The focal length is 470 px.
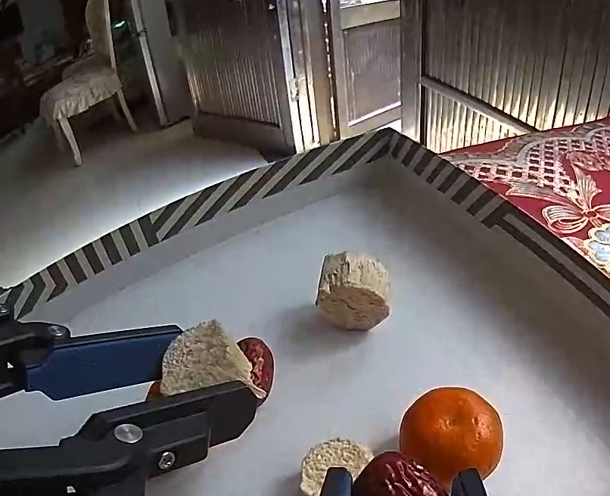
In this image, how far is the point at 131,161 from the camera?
7.719ft

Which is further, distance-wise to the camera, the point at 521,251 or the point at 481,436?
the point at 521,251

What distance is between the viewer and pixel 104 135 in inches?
110.24

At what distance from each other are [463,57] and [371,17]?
113.3 centimetres

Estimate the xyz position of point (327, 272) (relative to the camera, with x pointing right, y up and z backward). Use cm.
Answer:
(0.9, -1.0, -19.0)

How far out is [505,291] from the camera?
0.644ft

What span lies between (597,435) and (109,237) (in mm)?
239

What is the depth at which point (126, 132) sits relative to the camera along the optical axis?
8.999ft

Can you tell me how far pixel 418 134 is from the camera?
118.5cm

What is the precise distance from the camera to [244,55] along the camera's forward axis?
1928mm

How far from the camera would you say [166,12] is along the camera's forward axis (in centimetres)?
222.3

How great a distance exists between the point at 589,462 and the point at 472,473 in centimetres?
6.9

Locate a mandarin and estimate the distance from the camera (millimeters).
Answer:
(449, 434), 124 millimeters

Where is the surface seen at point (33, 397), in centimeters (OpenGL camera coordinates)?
(-14.1, -6.3, -20.0)

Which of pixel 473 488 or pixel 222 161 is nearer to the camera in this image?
pixel 473 488

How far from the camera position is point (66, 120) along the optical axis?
2.459 m

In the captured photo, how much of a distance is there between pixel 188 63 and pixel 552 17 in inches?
77.61

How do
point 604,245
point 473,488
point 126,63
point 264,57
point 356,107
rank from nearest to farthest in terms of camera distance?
point 473,488
point 604,245
point 264,57
point 356,107
point 126,63
